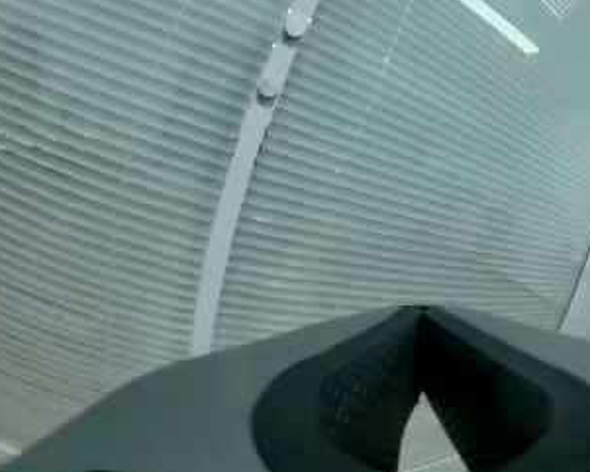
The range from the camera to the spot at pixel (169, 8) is 15.8 in.
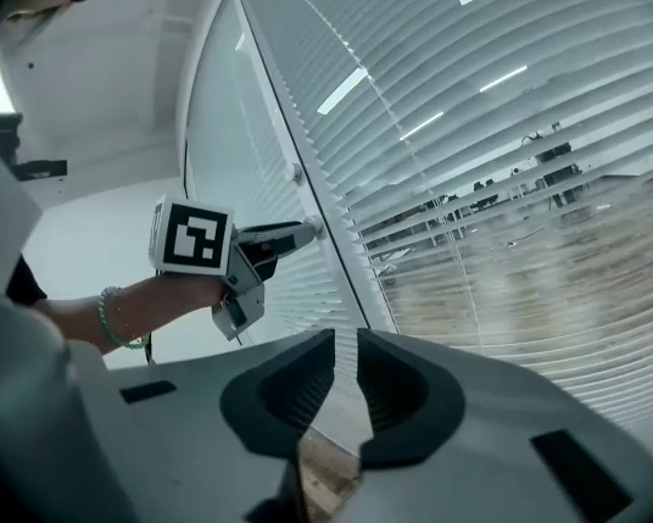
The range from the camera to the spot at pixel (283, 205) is 15.5 in.
